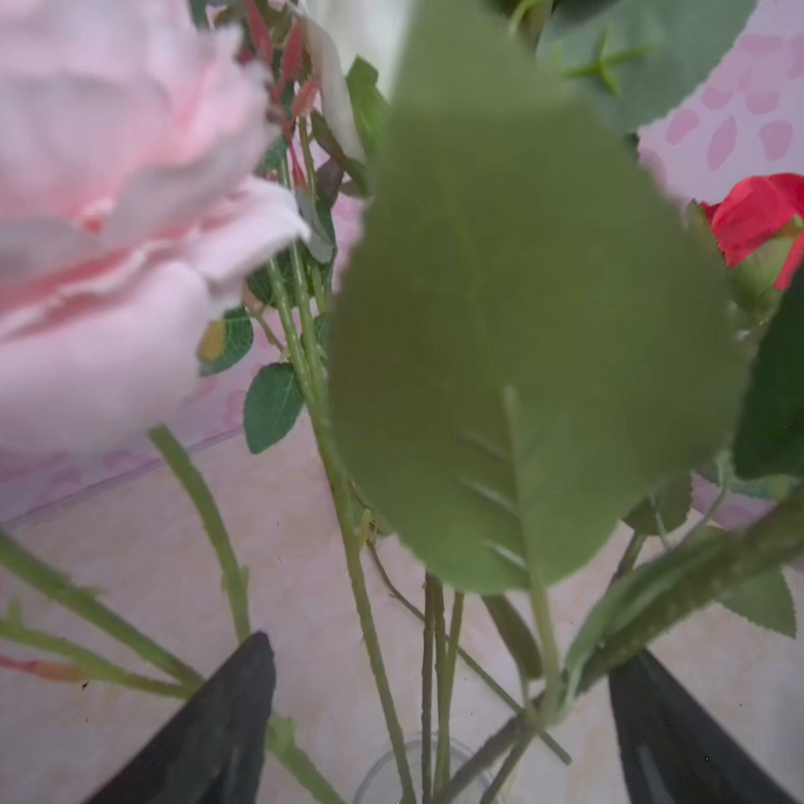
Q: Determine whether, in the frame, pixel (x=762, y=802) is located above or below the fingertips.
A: below
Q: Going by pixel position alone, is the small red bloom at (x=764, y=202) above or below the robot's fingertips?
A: above
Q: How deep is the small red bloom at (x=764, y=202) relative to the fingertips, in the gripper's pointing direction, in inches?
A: ~5.4 in
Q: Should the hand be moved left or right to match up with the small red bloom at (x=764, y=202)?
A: right
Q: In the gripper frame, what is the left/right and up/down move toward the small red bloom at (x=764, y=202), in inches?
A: right 5.4 in and up 2.9 in
